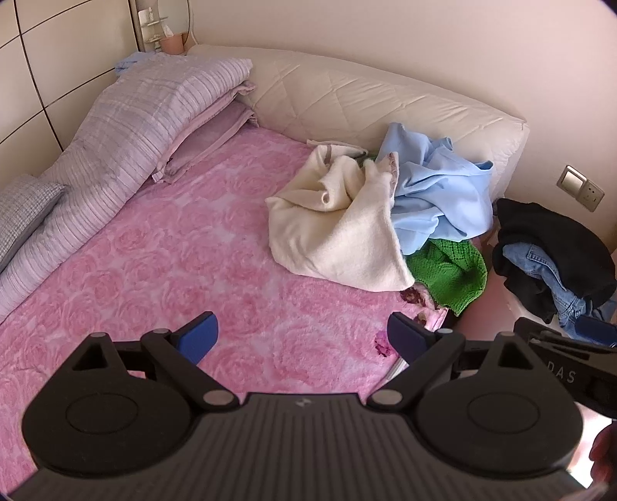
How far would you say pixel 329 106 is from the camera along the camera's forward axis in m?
0.789

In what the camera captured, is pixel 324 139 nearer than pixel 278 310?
No

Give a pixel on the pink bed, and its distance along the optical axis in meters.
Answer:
[162,270], 0.663 meters

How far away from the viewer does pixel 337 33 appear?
785mm

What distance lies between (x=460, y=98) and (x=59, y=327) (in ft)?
4.059

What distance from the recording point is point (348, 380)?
479 mm

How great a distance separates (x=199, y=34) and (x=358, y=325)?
1537 mm

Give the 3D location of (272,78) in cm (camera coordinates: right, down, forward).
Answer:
(-9.6, -57.8, 85.9)

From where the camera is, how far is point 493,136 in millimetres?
568

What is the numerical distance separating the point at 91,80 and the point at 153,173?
4.935 ft

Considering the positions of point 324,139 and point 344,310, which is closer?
point 344,310

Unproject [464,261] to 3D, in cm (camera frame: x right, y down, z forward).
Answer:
(34.7, 2.7, 54.6)

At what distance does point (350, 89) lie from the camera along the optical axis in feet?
2.427

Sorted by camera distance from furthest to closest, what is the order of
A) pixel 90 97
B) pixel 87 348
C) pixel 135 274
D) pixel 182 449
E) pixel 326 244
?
pixel 90 97, pixel 135 274, pixel 326 244, pixel 87 348, pixel 182 449

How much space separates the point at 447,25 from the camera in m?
0.554

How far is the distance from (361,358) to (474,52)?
33.16 inches

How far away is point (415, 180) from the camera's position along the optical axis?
0.571 meters

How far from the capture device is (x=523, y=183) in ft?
2.255
